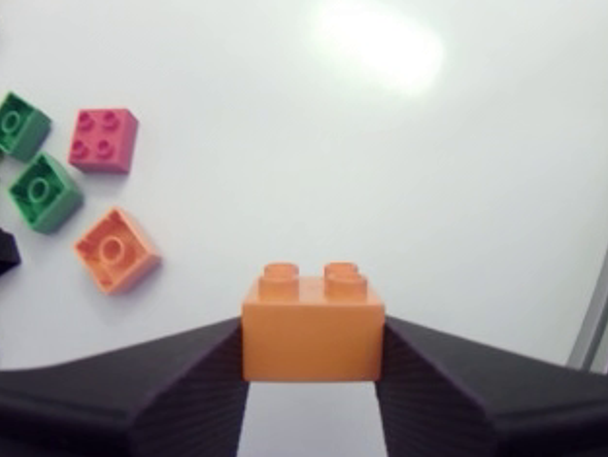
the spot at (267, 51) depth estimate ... 24.0 centimeters.
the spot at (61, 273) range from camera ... 21.9 centimeters.
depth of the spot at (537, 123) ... 23.1 centimeters.
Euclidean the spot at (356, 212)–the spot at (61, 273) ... 16.6 centimeters.
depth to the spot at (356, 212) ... 22.3 centimeters.
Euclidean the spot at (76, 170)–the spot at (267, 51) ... 13.0 centimeters.
